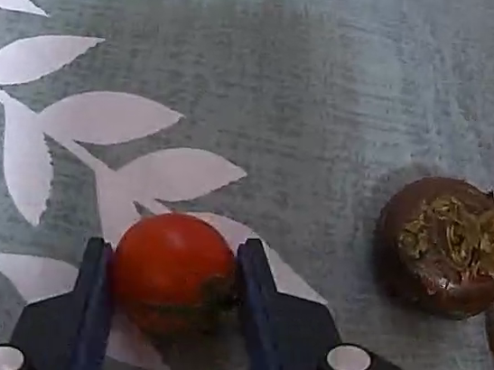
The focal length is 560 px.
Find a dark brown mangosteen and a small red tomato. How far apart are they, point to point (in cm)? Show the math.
Dark brown mangosteen: at (447, 246), depth: about 12.4 cm
Small red tomato: at (171, 281), depth: about 10.8 cm
Offset across the image: about 6.9 cm
Depth offset = 12.4 - 10.8 = 1.6 cm
Total distance = sqrt(offset across the image^2 + depth offset^2) = sqrt(6.9^2 + 1.6^2) = 7.1 cm
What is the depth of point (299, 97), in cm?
17.1
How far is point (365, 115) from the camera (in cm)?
17.1
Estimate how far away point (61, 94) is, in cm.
15.7
